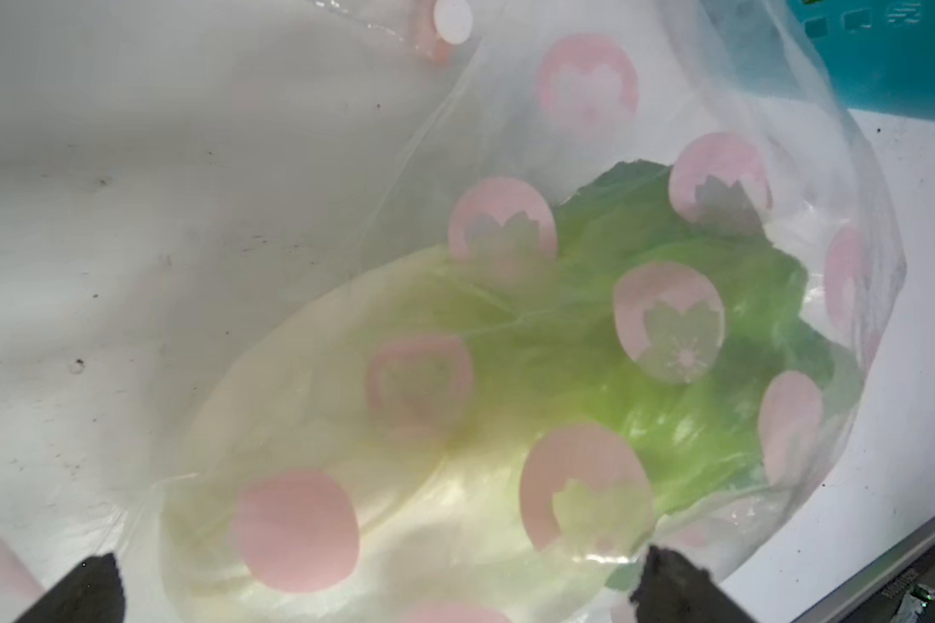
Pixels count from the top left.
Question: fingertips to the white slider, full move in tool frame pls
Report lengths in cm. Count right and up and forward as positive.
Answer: 2.3, 6.9, 14.1

